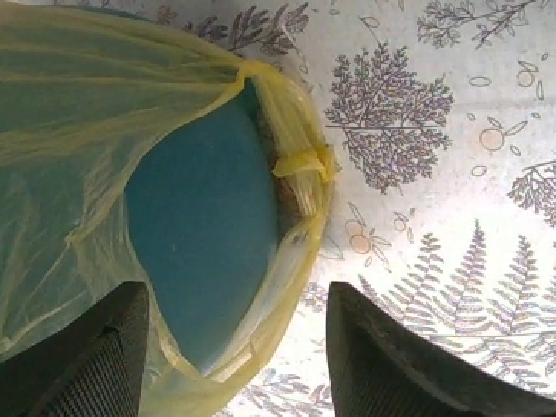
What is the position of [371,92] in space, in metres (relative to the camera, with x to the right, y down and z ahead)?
(0.040, -0.050, 0.262)

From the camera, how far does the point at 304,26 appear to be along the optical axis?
0.271 metres

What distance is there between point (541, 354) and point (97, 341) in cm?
20.9

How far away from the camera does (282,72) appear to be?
28.5cm

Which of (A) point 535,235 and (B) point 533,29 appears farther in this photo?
(A) point 535,235

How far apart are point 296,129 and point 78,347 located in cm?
19.2

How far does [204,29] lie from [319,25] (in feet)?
0.231

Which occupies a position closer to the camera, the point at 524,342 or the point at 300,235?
the point at 524,342

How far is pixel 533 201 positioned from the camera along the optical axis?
0.236 metres

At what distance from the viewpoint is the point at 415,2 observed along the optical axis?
238mm

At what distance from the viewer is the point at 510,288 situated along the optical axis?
0.822ft

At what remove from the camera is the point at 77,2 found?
0.363m

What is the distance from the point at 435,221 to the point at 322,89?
78 mm

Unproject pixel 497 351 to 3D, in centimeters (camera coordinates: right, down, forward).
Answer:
(9.4, 6.2, 26.2)

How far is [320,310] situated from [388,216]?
0.071 meters

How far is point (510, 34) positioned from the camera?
8.76 inches

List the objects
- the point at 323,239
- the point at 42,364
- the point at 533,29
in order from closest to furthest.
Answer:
the point at 42,364 < the point at 533,29 < the point at 323,239

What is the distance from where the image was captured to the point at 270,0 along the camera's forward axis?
27.8 centimetres

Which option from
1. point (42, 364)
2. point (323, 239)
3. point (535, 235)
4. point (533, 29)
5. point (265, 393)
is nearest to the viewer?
point (42, 364)

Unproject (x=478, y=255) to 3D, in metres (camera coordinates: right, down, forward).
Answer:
(0.083, 0.020, 0.255)

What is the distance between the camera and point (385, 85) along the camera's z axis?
257 mm

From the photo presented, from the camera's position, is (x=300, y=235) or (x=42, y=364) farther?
(x=300, y=235)

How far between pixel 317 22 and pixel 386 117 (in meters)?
0.052
